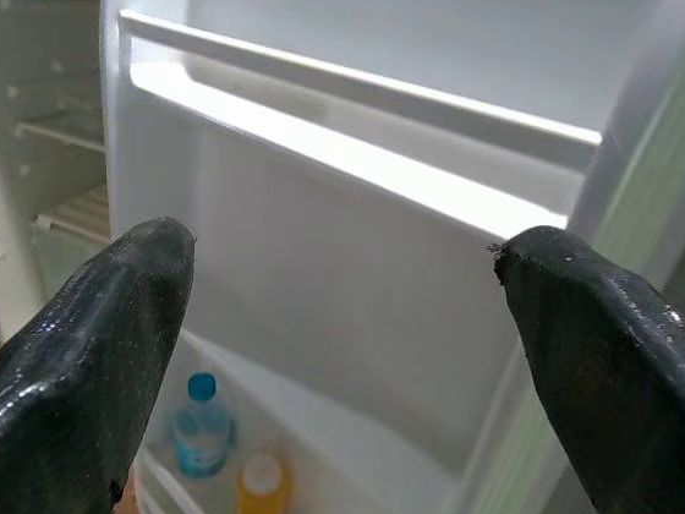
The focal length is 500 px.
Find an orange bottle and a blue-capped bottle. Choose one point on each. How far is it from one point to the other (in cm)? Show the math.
Orange bottle: at (262, 488), depth ≈ 47.8 cm
Blue-capped bottle: at (202, 428), depth ≈ 52.2 cm
Offset across the image ≈ 7.8 cm
Depth offset = 52.2 - 47.8 = 4.4 cm
Distance = √(offset across the image² + depth offset²) = √(7.8² + 4.4²) = 9.0 cm
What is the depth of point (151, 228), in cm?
9.3
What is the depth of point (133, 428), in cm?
7.5
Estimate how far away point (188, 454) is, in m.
0.523
